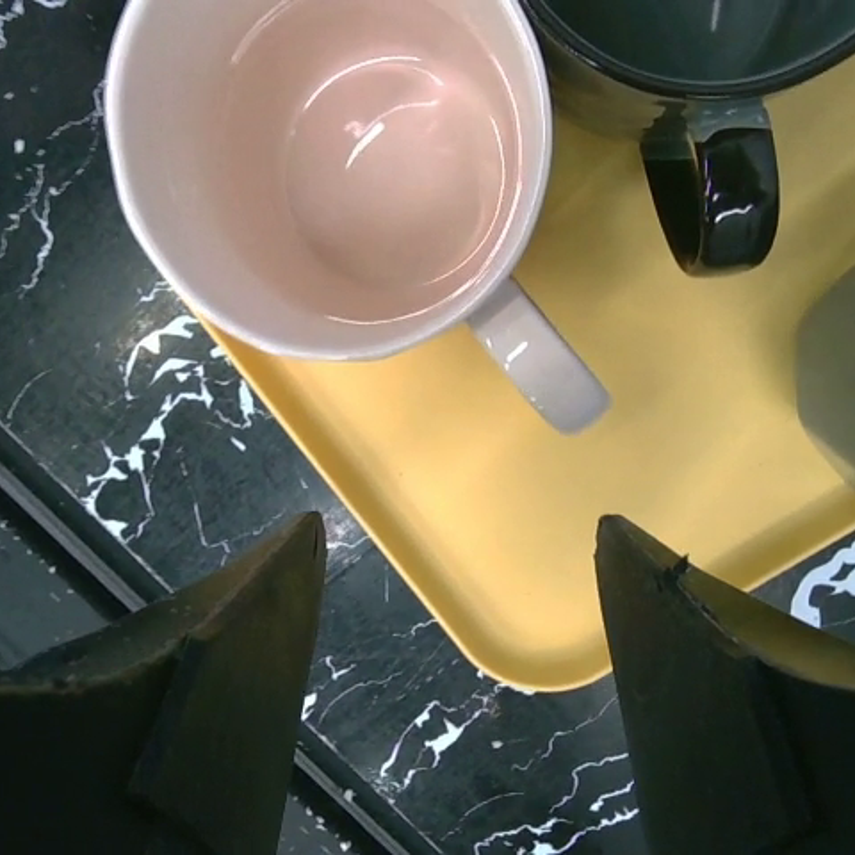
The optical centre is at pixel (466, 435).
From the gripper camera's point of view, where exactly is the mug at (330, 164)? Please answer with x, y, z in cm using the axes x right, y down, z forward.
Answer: -3.4, -6.7, 17.3
